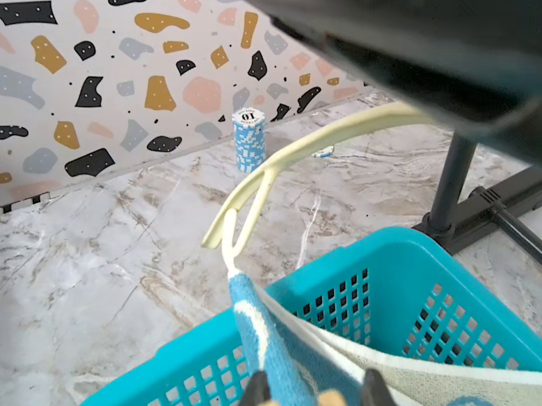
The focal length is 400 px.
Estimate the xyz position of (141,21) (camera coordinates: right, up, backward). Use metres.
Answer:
(-0.158, 0.213, -0.505)

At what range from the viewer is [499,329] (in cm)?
25.5

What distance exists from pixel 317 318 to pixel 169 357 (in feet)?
0.341

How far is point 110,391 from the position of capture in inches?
9.46

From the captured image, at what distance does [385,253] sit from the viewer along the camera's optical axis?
0.997 feet

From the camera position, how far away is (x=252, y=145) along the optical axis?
49.6cm

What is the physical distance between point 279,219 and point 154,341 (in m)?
0.171

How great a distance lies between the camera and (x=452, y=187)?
0.359m

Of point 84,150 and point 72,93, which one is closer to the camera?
point 72,93

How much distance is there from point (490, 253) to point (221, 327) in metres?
0.315

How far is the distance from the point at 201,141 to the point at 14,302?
319 millimetres

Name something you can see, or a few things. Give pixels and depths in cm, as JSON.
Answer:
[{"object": "teal basket", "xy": [125, 384], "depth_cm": 24.3}]

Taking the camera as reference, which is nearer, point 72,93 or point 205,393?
point 205,393

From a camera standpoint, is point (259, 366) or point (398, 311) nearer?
point (259, 366)

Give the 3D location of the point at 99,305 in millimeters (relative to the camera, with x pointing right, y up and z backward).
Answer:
(-154, -85, -402)

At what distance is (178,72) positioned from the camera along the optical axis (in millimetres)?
563

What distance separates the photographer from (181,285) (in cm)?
41.2

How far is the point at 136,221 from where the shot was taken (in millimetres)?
473
